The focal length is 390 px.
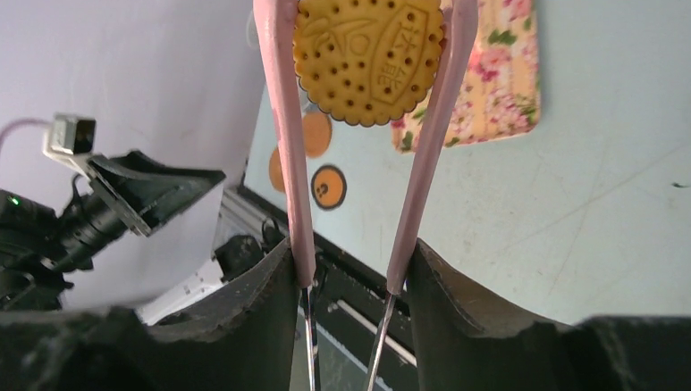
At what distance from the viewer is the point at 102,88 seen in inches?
28.49

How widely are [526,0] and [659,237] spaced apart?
305mm

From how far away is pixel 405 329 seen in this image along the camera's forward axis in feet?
1.879

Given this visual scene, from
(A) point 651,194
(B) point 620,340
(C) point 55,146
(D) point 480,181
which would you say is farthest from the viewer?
(D) point 480,181

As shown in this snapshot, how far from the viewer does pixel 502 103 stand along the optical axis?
0.472 meters

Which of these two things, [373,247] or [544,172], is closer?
[544,172]

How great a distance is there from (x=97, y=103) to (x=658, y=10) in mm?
854

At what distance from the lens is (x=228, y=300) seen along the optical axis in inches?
3.31

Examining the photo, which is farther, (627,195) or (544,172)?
(544,172)

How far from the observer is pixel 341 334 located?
66.5cm

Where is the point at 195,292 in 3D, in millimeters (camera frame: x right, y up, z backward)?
(-249, -161, -643)

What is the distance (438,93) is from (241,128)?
88.0 cm

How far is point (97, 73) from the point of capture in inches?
27.99

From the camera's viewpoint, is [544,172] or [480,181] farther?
[480,181]

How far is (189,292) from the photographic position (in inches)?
25.44

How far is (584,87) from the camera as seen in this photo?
412 mm

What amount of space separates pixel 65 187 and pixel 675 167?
36.91 inches

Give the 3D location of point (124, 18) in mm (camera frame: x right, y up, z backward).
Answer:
(-402, 324, -704)

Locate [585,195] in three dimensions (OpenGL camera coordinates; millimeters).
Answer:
(262, -1, -410)

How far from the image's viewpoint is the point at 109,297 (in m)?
0.875

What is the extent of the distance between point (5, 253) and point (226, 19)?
61.2 centimetres

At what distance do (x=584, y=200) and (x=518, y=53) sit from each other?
0.632 feet

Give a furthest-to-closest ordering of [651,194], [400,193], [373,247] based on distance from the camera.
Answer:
[373,247]
[400,193]
[651,194]
